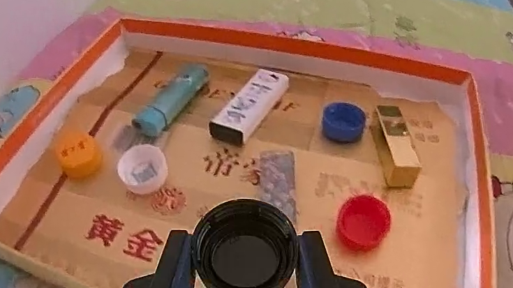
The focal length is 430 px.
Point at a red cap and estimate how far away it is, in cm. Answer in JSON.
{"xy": [362, 219], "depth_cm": 23.5}
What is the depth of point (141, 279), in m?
0.10
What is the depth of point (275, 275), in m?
0.12
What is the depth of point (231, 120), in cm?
28.3
